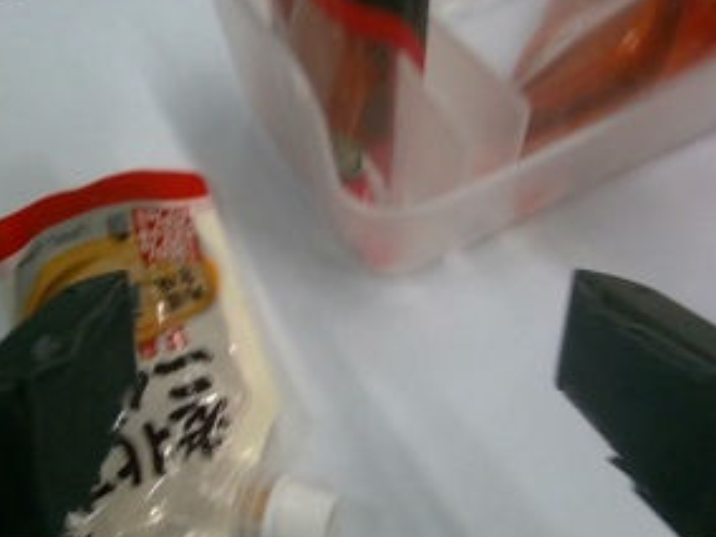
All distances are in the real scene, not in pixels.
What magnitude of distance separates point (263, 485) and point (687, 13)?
0.612 ft

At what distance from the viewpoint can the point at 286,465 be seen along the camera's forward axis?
17.5cm

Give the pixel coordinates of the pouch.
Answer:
(147,371)

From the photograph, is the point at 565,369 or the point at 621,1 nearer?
the point at 565,369

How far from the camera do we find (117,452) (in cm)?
16.4

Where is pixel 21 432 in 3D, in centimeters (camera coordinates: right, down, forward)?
(-3.8, 1.9, 5.8)

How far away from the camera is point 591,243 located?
0.22 m

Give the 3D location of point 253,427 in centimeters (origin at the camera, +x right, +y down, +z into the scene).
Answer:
(-3.3, 5.0, 16.9)

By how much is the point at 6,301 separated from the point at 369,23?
6.74 inches

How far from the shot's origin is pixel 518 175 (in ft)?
0.59

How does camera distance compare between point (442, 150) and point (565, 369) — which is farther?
point (442, 150)

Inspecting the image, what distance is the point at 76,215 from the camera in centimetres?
20.8

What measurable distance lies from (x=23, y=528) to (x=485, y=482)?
141mm

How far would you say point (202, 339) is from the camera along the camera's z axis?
182mm

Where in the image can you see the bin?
(475, 157)

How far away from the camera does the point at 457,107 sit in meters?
0.19

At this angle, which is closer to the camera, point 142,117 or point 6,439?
point 6,439

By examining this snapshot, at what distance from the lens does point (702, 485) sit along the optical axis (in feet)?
0.23
